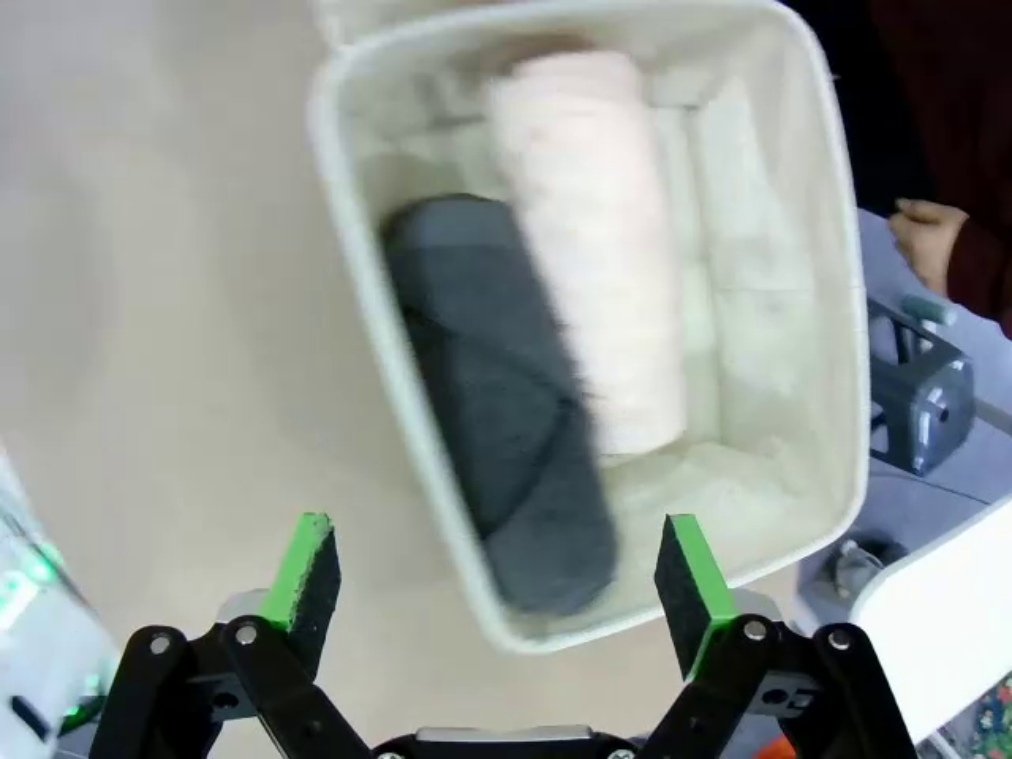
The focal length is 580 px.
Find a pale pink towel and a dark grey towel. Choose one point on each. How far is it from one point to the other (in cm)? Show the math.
Pale pink towel: pixel (574, 133), depth ≈ 24.1 cm
Dark grey towel: pixel (497, 370), depth ≈ 25.3 cm
Difference in the image plane ≈ 11.3 cm
Depth difference = 25.3 - 24.1 = 1.2 cm
Total distance = √(difference in the image plane² + depth difference²) = √(11.3² + 1.2²) = 11.4 cm
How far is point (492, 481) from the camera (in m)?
0.26
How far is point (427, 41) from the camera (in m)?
0.19
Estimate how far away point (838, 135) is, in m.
0.22
